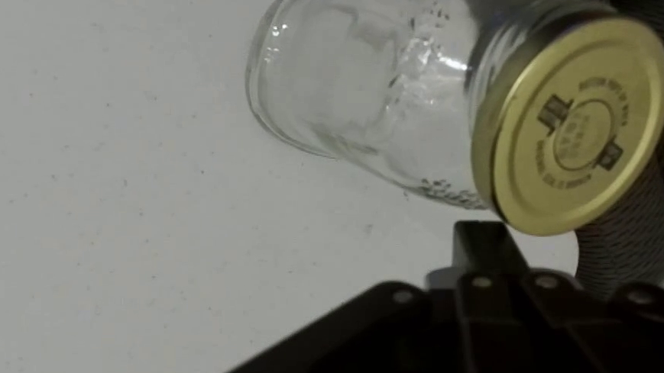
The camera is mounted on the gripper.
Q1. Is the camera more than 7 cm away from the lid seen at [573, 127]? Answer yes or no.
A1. yes

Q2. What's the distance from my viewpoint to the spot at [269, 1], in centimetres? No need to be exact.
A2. 28 cm

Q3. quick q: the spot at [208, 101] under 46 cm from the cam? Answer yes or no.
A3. yes

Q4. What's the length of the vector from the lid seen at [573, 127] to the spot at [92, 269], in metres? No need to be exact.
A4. 0.22 m

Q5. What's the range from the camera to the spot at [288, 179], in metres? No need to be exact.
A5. 0.31 m

